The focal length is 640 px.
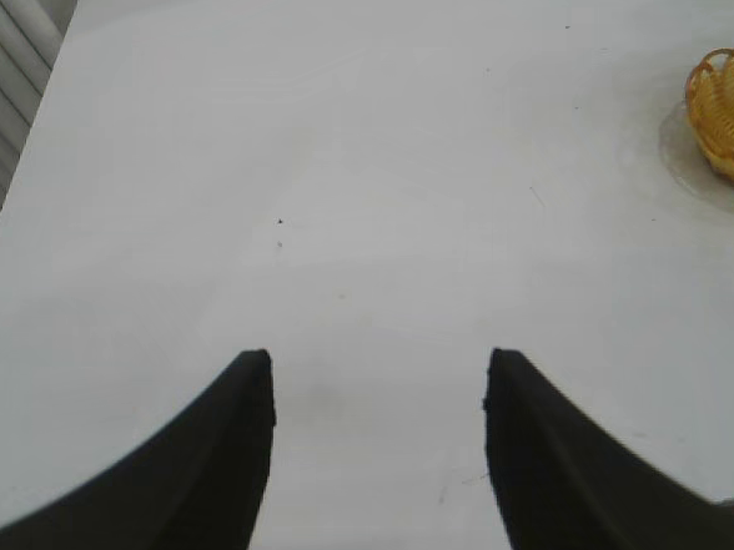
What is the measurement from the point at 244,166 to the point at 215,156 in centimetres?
2.5

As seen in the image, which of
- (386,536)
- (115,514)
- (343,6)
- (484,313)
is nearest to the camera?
(115,514)

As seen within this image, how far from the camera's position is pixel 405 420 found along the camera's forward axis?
357mm

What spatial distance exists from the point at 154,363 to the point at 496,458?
0.31 m

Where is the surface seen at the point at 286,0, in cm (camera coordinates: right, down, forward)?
(-7.2, -24.6, 57.1)

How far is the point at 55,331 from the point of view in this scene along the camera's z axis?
40.8cm

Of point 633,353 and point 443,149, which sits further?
point 443,149

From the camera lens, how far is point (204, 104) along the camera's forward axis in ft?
1.67

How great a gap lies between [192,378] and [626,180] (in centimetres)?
30.7

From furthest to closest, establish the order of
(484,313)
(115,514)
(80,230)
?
(80,230)
(484,313)
(115,514)

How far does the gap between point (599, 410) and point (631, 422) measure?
16mm

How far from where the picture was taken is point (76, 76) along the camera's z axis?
0.54 meters

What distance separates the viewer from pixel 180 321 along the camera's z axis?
1.322 ft

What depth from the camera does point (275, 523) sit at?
336mm

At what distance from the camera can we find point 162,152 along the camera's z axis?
0.48m

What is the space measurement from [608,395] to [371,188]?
20.3 centimetres

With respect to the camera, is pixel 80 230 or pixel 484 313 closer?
pixel 484 313

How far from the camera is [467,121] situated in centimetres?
47.4

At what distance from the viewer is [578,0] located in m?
0.54

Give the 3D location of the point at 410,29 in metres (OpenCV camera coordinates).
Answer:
(0.036, -0.207, 0.537)

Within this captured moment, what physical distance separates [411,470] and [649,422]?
0.13m

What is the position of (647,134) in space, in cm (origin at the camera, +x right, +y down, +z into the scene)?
(19.9, -10.0, 45.2)

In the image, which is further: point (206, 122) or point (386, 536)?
point (206, 122)
